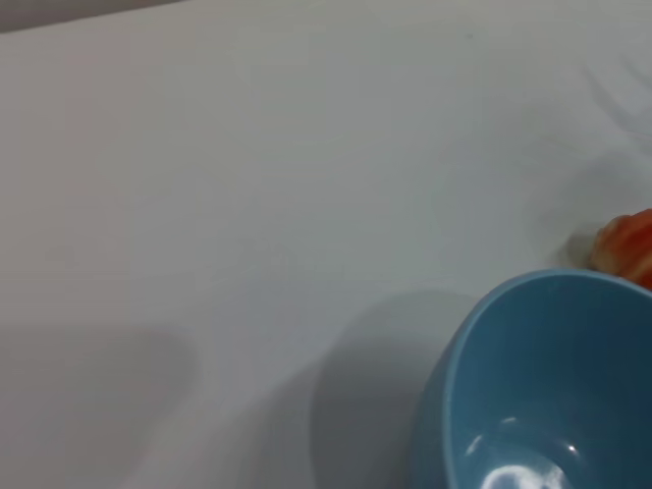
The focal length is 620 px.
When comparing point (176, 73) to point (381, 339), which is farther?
point (176, 73)

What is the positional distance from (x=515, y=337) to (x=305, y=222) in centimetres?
11.3

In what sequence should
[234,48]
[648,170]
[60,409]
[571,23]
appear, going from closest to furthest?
[60,409] → [234,48] → [648,170] → [571,23]

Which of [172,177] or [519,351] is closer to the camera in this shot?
[519,351]

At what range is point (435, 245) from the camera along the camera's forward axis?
1.034 ft

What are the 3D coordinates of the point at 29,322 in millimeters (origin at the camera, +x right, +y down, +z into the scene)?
(-104, 27, 225)

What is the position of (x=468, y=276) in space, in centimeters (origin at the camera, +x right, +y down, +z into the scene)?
(7.5, 1.5, 31.2)

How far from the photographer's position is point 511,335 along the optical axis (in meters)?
0.224

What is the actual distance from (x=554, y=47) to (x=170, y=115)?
0.305 m

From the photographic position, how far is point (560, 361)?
0.236 m

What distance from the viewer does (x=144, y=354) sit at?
23.4 centimetres

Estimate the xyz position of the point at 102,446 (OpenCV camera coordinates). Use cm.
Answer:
(-7.3, 6.7, 21.2)

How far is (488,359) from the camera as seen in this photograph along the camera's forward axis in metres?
0.226

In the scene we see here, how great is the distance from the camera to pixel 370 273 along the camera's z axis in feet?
0.955

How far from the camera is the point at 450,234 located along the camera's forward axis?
1.059ft

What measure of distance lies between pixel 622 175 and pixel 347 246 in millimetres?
218

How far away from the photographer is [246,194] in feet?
0.952

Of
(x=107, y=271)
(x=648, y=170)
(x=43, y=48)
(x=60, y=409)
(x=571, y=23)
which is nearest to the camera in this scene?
(x=60, y=409)

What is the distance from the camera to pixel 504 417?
248mm

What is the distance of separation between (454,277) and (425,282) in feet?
0.060

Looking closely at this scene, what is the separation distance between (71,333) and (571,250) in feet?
0.861

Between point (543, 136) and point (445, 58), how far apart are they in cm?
8.0

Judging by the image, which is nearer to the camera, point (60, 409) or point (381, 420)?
point (60, 409)
